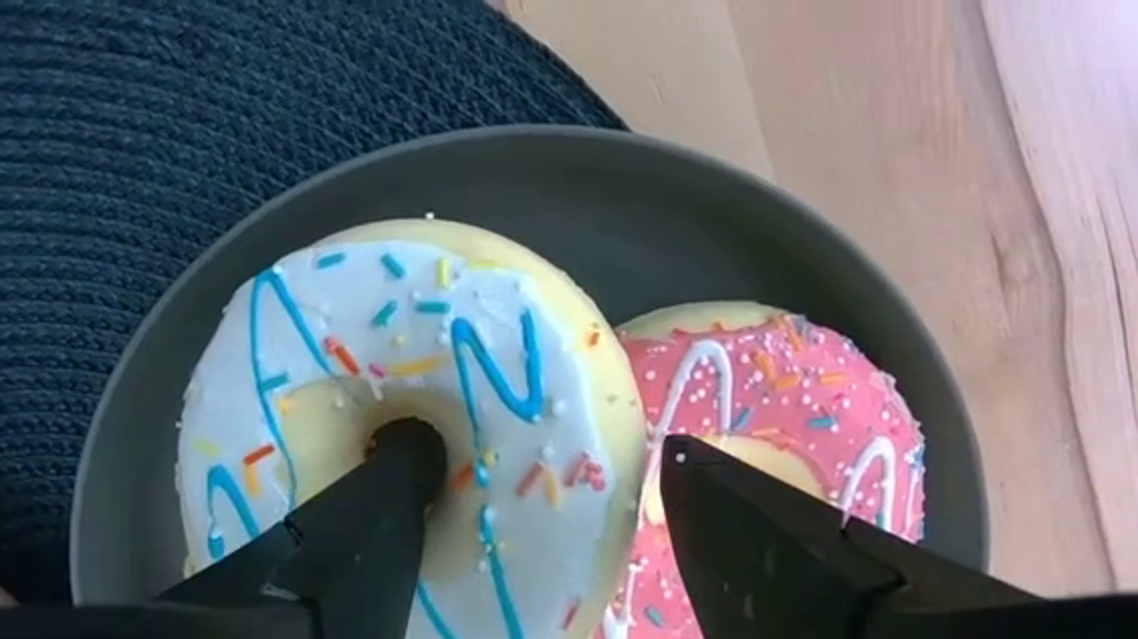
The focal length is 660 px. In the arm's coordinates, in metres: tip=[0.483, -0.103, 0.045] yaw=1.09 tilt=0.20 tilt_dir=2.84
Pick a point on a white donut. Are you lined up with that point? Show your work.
White donut: pixel (543, 428)
Spot straight below the gripper: (559, 474)
Offset right in the image ≈ -0.003 m
Offset up in the image ≈ 0.010 m
Image right, in the arm's axes = (cos(yaw), sin(yaw)) = (cos(1.09), sin(1.09)) = (0.462, 0.887)
Image up, in the arm's axes = (-sin(yaw), cos(yaw)) = (-0.887, 0.462)
Move = offset right * image right + offset up * image up = -0.003 * (0.462, 0.887) + 0.010 * (-0.887, 0.462) = (-0.010, 0.002) m
Target = tip + move = (0.483, -0.103) + (-0.010, 0.002) = (0.473, -0.101) m
Distance to move = sqrt((-0.010)^2 + 0.002^2) = 0.010 m
Lined up (within 0.02 m)? 0.010 < 0.02, so yes
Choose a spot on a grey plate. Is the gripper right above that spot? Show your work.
Grey plate: pixel (156, 404)
Spot straight below the gripper: (559, 474)
Offset right in the image ≈ -0.087 m
Offset up in the image ≈ 0.003 m
Image right, in the arm's axes = (cos(yaw), sin(yaw)) = (cos(1.09), sin(1.09)) = (0.462, 0.887)
Image up, in the arm's axes = (-sin(yaw), cos(yaw)) = (-0.887, 0.462)
Move = offset right * image right + offset up * image up = -0.087 * (0.462, 0.887) + 0.003 * (-0.887, 0.462) = (-0.043, -0.076) m
Target = tip + move = (0.483, -0.103) + (-0.043, -0.076) = (0.440, -0.179) m
Distance to move = sqrt((-0.043)^2 + (-0.076)^2) = 0.087 m
Lined up (within 0.02 m)? 0.087 >= 0.02, so no
